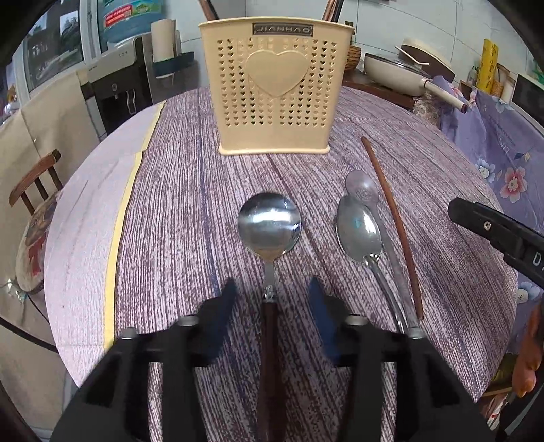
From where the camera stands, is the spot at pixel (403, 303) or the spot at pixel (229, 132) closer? the spot at pixel (403, 303)
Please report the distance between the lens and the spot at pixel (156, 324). ~112 mm
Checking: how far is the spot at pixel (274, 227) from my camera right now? ~141 mm
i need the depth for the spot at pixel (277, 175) ~201 mm
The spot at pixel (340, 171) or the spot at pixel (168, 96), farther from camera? the spot at pixel (168, 96)
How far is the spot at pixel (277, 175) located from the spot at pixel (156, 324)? ~168 mm
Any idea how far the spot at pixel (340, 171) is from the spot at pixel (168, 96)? ~795 mm
